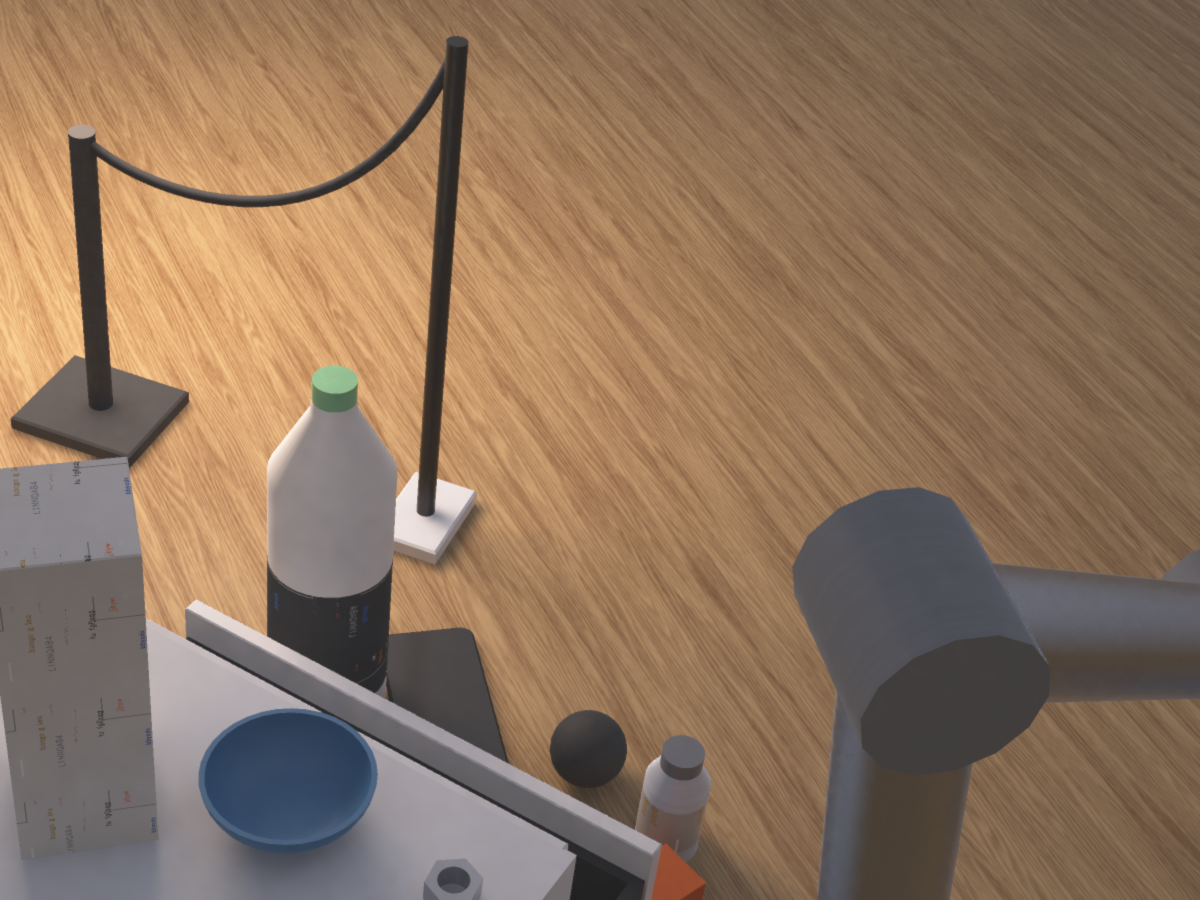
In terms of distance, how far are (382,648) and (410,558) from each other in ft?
0.66

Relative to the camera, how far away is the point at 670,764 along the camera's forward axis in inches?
52.37

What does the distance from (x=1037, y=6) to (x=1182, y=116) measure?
29.0cm

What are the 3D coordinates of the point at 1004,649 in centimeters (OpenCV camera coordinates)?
(13.8, 6.8, 66.4)

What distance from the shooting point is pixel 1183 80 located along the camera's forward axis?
2409 mm

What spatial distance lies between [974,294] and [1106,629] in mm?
1253

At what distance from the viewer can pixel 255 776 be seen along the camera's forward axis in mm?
1014

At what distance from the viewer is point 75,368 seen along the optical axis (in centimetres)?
171.7

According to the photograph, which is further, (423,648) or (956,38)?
(956,38)

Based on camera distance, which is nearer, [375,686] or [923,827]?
[923,827]

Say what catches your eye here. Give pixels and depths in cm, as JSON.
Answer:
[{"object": "nut", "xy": [453, 876], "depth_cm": 97.7}]

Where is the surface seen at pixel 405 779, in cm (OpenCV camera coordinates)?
(-10.3, 17.5, 103.0)

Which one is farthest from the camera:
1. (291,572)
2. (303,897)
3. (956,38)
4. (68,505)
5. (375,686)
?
(956,38)

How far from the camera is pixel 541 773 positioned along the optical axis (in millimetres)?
1436

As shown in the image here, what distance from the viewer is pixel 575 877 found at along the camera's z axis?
1.24 metres

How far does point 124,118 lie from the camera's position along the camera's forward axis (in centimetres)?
207.4

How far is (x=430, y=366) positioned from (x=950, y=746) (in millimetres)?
882

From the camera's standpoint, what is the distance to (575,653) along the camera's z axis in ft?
5.04
